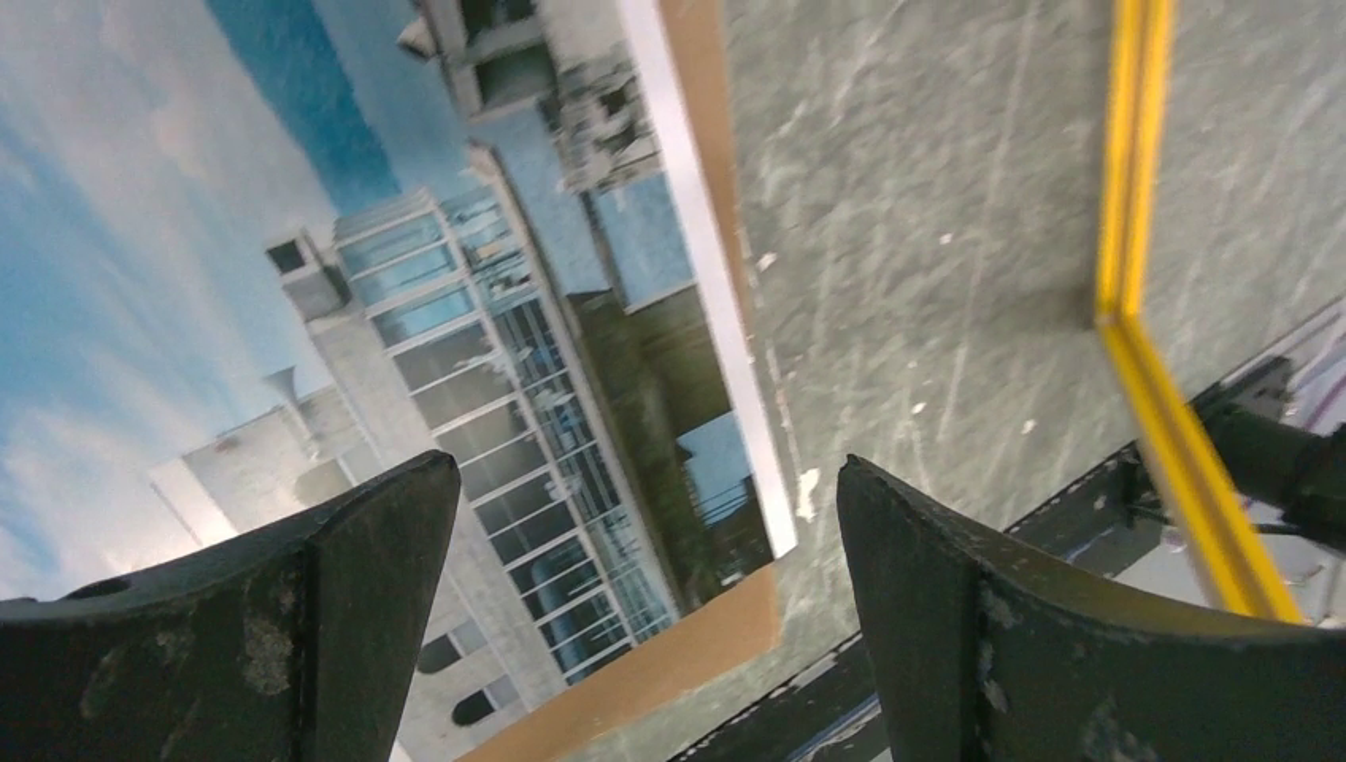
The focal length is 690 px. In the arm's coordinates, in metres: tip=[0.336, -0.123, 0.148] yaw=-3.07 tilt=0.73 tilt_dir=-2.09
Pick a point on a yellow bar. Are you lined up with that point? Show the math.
Yellow bar: at (1189, 475)
Spot straight below the gripper: (501, 336)
Error right in the image ~ 0.299 m
Error up in the image ~ -0.075 m
Image right, in the arm's axes = (cos(yaw), sin(yaw)) = (cos(-3.07), sin(-3.07)) = (-0.997, -0.072)
Image up, in the arm's axes = (-sin(yaw), cos(yaw)) = (0.072, -0.997)
Move = error right * image right + error up * image up = 0.299 * (-0.997, -0.072) + (-0.075) * (0.072, -0.997) = (-0.304, 0.053) m
Goal = tip + move = (0.336, -0.123) + (-0.304, 0.053) = (0.032, -0.070) m
Distance to move = sqrt((-0.304)**2 + 0.053**2) = 0.309 m
Lined up (within 0.02 m)? 0.309 >= 0.02, so no
